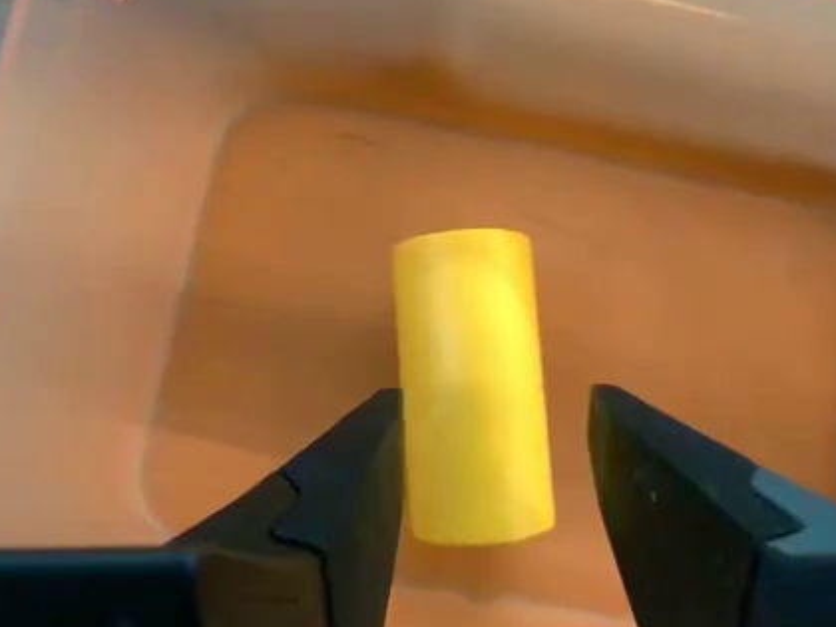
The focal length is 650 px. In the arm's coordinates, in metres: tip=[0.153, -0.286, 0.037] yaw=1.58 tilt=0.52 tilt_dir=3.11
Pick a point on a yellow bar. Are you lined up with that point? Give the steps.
Yellow bar: pixel (474, 385)
Where the gripper would land: (503, 413)
Error right in the image ≈ -0.005 m
Error up in the image ≈ 0.005 m
Image right, in the arm's axes = (cos(yaw), sin(yaw)) = (cos(1.58), sin(1.58)) = (-0.009, 1.000)
Image up, in the arm's axes = (-sin(yaw), cos(yaw)) = (-1.000, -0.009)
Move = error right × image right + error up × image up = -0.005 × (-0.009, 1.000) + 0.005 × (-1.000, -0.009) = (-0.005, -0.005) m
New position = tip + move = (0.153, -0.286) + (-0.005, -0.005) = (0.148, -0.291) m
Length of the move = √((-0.005)² + (-0.005)²) = 0.007 m
Lined up (within 0.02 m)? 0.007 < 0.02, so yes
